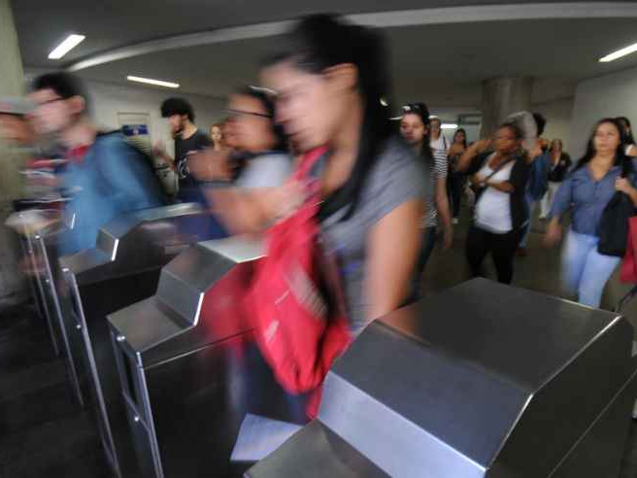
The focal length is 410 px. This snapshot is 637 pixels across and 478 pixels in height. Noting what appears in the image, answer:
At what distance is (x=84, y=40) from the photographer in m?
6.55

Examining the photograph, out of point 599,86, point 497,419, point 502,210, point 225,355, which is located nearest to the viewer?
point 497,419

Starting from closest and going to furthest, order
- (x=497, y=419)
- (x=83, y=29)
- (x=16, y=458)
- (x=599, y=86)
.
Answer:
(x=497, y=419), (x=16, y=458), (x=83, y=29), (x=599, y=86)

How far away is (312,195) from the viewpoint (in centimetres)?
75

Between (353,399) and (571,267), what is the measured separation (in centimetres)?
198

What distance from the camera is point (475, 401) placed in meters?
0.43

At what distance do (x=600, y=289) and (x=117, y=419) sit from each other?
2170mm

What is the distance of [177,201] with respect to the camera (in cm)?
223

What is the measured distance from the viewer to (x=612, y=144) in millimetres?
1867

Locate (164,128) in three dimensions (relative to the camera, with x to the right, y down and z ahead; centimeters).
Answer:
(-438, -315, 1194)

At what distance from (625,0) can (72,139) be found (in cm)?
579

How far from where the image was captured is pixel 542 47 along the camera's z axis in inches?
235

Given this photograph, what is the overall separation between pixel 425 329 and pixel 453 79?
9234 mm

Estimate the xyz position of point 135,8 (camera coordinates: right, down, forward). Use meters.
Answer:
(-2.21, -2.80, 5.08)

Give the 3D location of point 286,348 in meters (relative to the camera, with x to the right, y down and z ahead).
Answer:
(-0.05, 0.19, 0.71)

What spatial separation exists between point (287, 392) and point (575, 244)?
65.6 inches

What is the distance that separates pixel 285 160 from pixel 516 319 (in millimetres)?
844

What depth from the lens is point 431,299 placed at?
647mm

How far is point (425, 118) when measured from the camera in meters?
2.26

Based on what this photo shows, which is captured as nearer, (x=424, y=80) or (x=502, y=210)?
(x=502, y=210)

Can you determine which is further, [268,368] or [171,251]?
[171,251]

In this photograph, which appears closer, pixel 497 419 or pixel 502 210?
pixel 497 419

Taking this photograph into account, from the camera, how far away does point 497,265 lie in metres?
2.23
